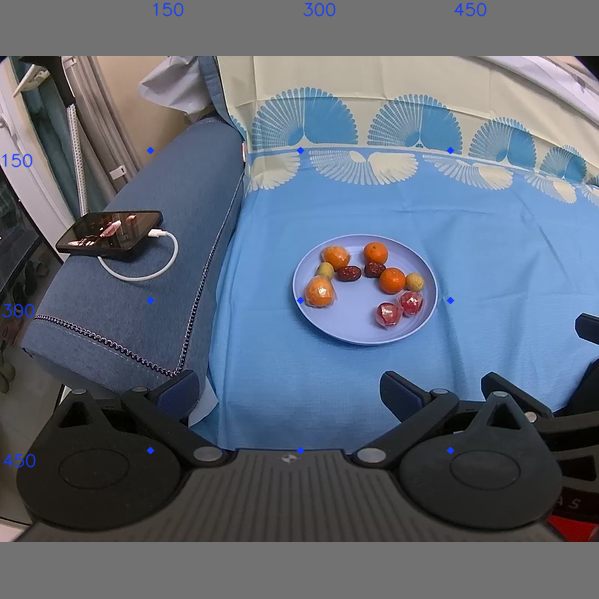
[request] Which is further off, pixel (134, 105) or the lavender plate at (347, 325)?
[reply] Pixel (134, 105), I'd say.
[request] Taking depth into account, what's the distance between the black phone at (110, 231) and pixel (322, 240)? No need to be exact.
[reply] Just about 33 cm.
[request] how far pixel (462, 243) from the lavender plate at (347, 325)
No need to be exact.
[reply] They're about 27 cm apart.
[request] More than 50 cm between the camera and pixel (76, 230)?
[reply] No.
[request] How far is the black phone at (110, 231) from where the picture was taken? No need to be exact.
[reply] The depth is 27 cm.
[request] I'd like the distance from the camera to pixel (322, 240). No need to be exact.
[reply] Estimated at 46 cm.
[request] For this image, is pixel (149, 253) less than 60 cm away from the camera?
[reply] Yes.
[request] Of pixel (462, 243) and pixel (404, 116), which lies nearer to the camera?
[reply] Pixel (462, 243) is closer to the camera.
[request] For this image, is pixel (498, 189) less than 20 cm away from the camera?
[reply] No.
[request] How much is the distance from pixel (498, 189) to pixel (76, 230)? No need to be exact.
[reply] The distance is about 85 cm.
